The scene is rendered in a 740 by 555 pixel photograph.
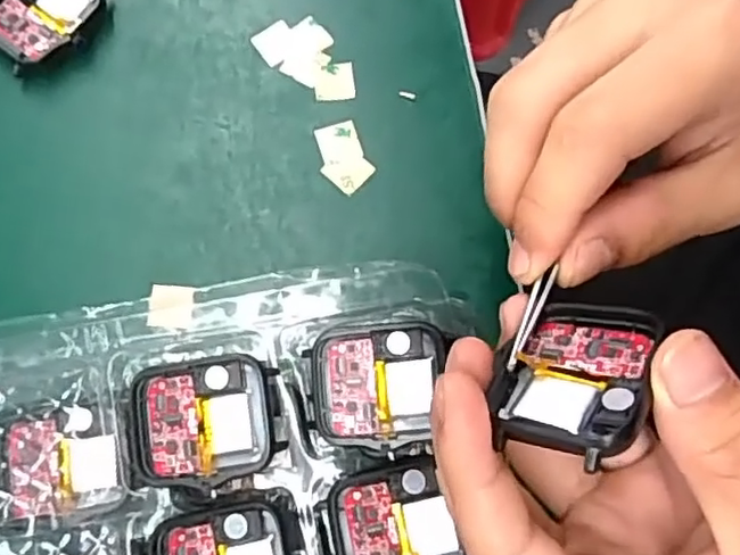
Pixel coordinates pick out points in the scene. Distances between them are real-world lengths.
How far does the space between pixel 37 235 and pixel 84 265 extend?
2.1cm

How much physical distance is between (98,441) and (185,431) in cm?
3.5

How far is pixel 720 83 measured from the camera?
173mm

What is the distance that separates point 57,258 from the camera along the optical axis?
25.6 centimetres

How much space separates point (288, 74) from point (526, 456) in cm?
17.0

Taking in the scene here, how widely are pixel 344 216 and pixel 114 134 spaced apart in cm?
9.3

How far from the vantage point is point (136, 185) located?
0.27 meters

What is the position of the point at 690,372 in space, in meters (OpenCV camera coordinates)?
(0.071, 0.021, 0.156)

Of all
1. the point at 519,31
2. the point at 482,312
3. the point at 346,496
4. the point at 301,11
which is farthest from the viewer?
the point at 519,31

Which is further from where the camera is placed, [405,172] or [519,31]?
[519,31]

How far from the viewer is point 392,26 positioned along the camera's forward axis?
284mm

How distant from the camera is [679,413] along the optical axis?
15.8 cm

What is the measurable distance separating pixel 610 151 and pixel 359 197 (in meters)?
0.12

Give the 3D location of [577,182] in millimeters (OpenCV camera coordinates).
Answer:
(52, -24, 177)

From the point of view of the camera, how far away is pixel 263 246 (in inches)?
10.39

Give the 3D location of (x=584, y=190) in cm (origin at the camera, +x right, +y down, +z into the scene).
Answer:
(5.4, -2.2, 17.8)

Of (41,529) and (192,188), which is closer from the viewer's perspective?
(41,529)

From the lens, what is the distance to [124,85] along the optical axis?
0.27 m

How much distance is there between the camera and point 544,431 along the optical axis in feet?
0.54

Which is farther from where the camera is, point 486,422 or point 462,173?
point 462,173

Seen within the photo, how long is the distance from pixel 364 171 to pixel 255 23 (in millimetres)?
76

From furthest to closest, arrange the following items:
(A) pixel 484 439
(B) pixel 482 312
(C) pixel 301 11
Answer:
1. (C) pixel 301 11
2. (B) pixel 482 312
3. (A) pixel 484 439

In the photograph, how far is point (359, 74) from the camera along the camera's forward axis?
280 millimetres
